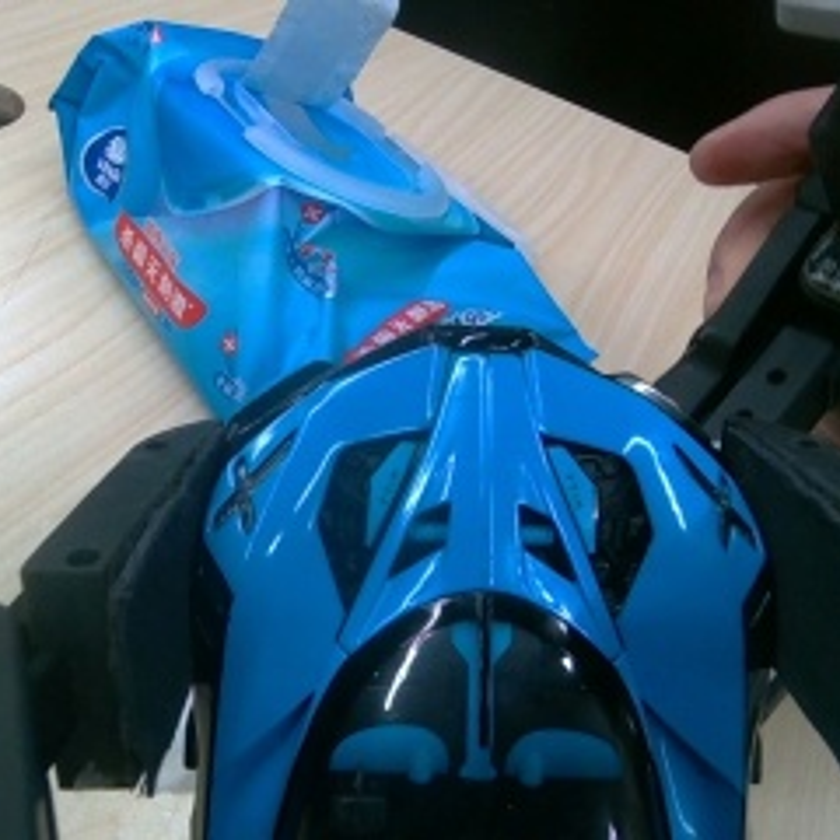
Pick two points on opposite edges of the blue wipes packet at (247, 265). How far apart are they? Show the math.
Actual size ≈ 10.5 cm
Edges: (158, 329), (403, 154)
Apparent size = √((403 - 158)² + (329 - 154)²) = 301 px
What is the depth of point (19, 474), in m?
0.23
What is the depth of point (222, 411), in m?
0.24
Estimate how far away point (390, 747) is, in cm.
7.0
